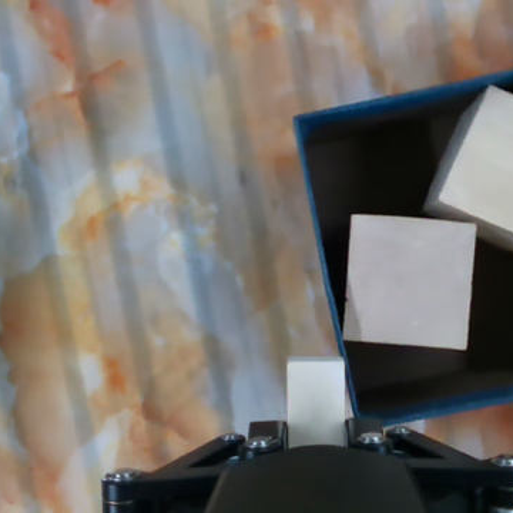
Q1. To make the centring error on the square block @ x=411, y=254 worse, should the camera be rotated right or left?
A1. left

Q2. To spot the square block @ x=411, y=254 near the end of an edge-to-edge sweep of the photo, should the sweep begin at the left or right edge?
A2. left

